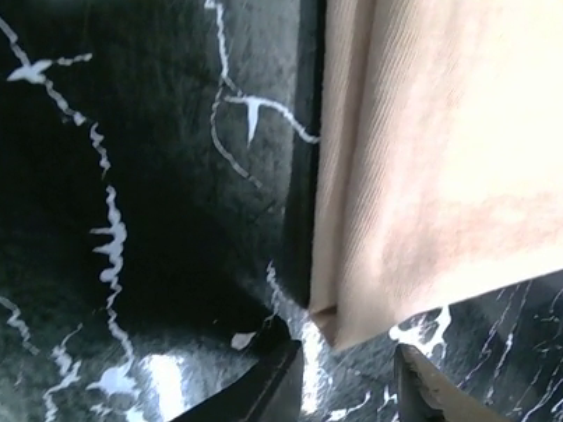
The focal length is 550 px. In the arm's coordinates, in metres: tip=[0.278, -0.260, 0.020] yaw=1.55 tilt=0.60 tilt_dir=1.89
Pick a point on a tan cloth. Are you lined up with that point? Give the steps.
Tan cloth: at (542, 108)
Going straight down, the gripper lands at: (340, 353)
Error right in the image ~ 0.055 m
Error up in the image ~ 0.060 m
Image right, in the arm's axes = (cos(yaw), sin(yaw)) = (cos(1.55), sin(1.55)) = (0.021, 1.000)
Image up, in the arm's axes = (-sin(yaw), cos(yaw)) = (-1.000, 0.021)
Move = error right * image right + error up * image up = 0.055 * (0.021, 1.000) + 0.060 * (-1.000, 0.021) = (-0.059, 0.056) m
New position = tip + move = (0.278, -0.260) + (-0.059, 0.056) = (0.219, -0.204) m
Distance to move = sqrt((-0.059)**2 + 0.056**2) = 0.081 m
Lined up (within 0.02 m)? 0.081 >= 0.02, so no
